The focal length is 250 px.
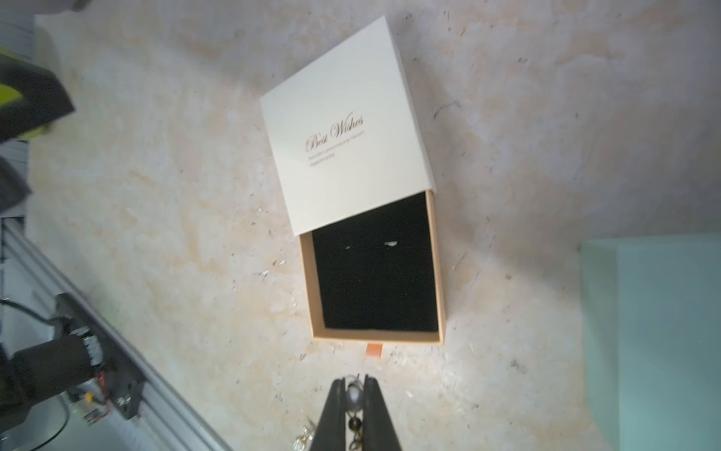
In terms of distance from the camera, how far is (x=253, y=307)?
0.24 m

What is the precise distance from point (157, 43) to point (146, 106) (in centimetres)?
6.1

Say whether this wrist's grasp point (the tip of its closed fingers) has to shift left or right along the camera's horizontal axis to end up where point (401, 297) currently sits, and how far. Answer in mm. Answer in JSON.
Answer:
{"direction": "right", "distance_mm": 28}

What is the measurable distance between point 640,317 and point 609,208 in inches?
2.17

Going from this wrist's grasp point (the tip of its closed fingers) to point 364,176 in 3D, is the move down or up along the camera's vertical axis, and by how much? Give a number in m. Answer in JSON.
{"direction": "up", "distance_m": 0.085}

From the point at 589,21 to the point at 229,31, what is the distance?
25.8 centimetres

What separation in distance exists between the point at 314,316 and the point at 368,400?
4.07 inches

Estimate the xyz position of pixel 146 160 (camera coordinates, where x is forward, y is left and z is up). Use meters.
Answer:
(0.286, 0.237, 0.084)

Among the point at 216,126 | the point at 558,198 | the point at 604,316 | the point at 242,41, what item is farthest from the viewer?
the point at 216,126

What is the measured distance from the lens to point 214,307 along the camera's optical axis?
265 millimetres

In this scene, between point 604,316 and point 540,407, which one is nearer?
point 604,316

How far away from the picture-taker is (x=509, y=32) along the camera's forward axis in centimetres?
14.4

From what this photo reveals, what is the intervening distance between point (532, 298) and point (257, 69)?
262 mm

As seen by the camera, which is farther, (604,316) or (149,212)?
(149,212)

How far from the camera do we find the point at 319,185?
0.527 feet

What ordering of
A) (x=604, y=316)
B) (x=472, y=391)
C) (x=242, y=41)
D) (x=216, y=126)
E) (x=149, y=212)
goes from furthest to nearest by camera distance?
(x=149, y=212) > (x=216, y=126) > (x=242, y=41) > (x=472, y=391) > (x=604, y=316)

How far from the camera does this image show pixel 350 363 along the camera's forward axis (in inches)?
8.11

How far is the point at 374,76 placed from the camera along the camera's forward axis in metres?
0.14

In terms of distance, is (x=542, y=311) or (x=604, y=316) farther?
(x=542, y=311)

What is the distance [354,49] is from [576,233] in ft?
0.52

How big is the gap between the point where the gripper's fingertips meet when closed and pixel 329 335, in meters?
0.08

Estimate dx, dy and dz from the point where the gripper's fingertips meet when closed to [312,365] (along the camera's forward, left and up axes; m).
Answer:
(0.127, 0.039, -0.052)

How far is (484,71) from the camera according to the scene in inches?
5.94

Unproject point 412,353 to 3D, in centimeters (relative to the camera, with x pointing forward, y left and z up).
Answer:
(18.5, -4.1, -7.7)

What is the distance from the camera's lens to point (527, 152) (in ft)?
0.48

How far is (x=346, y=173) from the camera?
152 mm

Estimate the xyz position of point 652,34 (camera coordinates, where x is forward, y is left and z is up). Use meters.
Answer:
(0.123, -0.143, 0.093)
